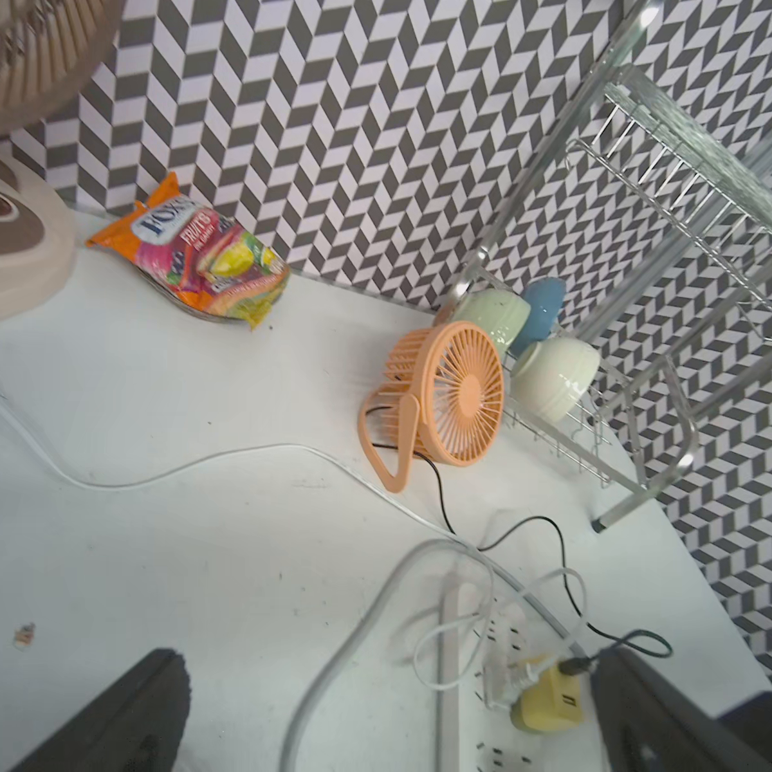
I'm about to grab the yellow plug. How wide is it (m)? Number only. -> 0.047
